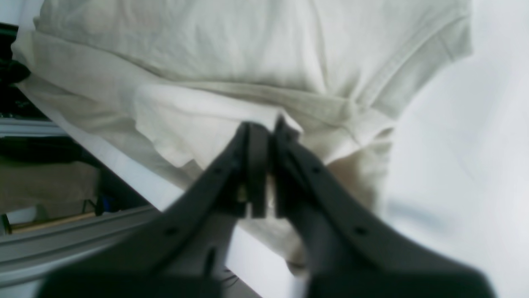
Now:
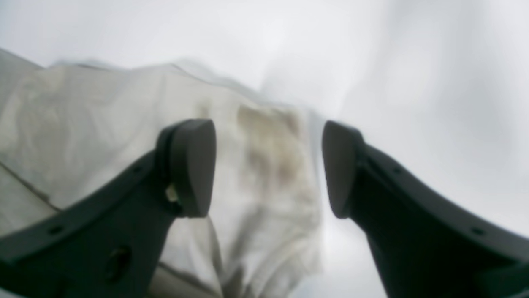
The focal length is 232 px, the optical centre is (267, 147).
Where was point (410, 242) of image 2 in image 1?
on the gripper
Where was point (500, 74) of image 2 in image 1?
out of view
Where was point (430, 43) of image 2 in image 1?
out of view
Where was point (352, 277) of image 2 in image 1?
[493, 93]
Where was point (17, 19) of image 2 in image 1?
out of view
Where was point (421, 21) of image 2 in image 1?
out of view
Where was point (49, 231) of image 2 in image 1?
on the gripper
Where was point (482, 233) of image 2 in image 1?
on the gripper
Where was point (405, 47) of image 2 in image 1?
out of view
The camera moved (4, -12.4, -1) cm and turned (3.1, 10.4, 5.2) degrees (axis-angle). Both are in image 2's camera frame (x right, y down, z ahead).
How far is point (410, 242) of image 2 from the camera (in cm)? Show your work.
Same point in image 1: it moves with the camera, so can't triangulate
Depth ~ 6.2 cm
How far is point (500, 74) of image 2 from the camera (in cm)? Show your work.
Same point in image 1: out of view, so can't triangulate
Depth ~ 13.5 cm
